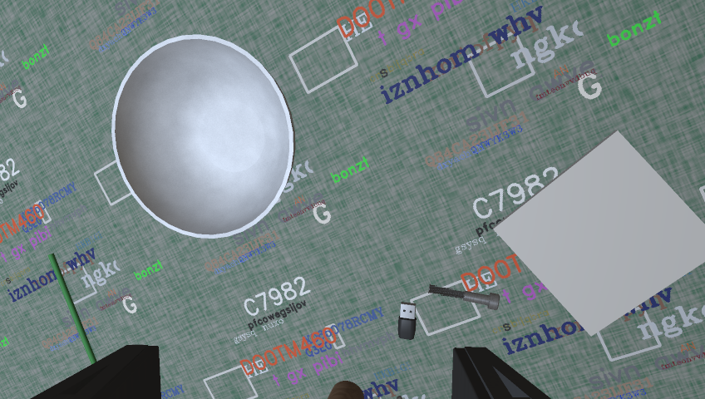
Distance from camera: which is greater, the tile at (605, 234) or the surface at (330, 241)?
surface at (330, 241)
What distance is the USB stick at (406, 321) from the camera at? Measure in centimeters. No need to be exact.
38
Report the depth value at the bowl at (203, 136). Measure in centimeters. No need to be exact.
40
